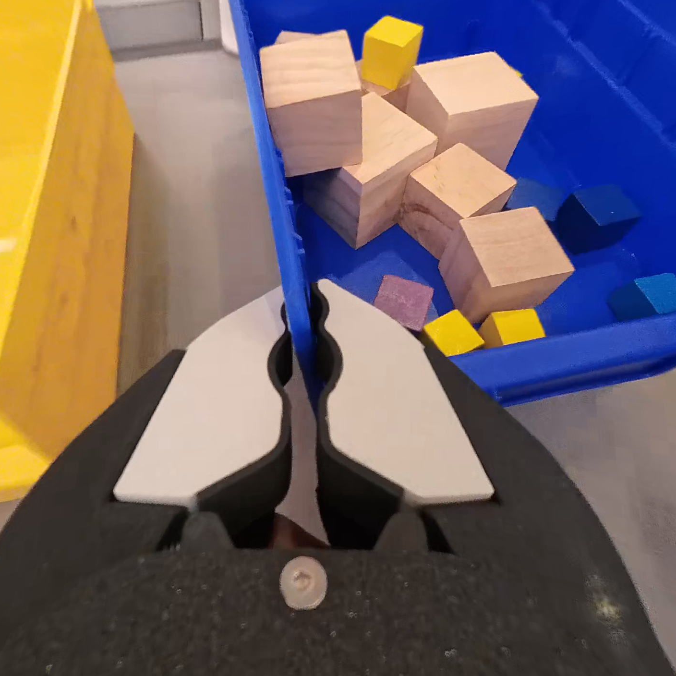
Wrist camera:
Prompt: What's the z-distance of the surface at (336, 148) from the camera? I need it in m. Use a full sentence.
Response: Along the camera's viewing axis, the surface at (336, 148) is 0.170 meters out.

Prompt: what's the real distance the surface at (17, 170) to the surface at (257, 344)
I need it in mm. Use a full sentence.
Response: The surface at (257, 344) lies at a distance from the surface at (17, 170) of about 321 millimeters.

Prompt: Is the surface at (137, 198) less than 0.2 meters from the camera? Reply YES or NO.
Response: NO.

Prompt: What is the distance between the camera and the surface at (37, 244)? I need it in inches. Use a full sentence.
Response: The surface at (37, 244) has a depth from the camera of 5.2 inches.

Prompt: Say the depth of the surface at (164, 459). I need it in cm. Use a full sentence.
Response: The camera sees the surface at (164, 459) at a depth of 6.8 centimeters.

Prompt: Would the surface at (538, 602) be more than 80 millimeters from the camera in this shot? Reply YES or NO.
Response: NO.

